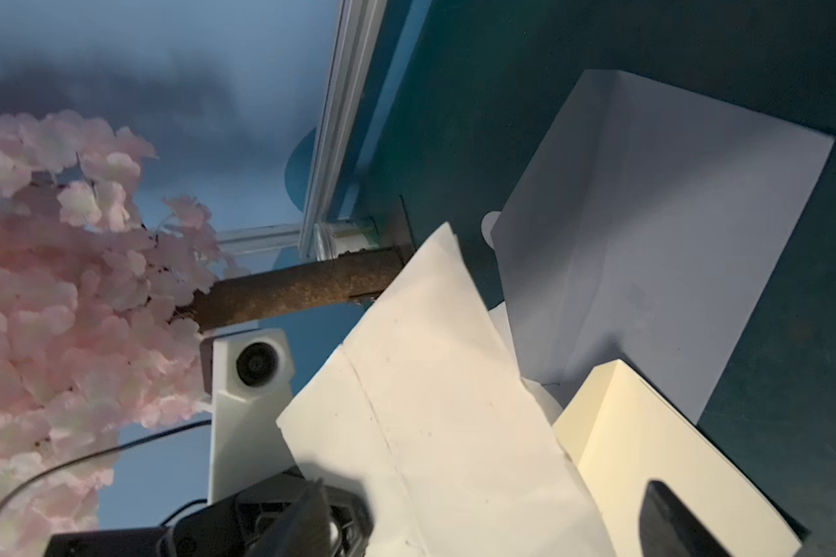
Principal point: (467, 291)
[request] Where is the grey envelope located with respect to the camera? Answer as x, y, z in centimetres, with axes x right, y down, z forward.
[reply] (9.5, -3.3, 22.7)
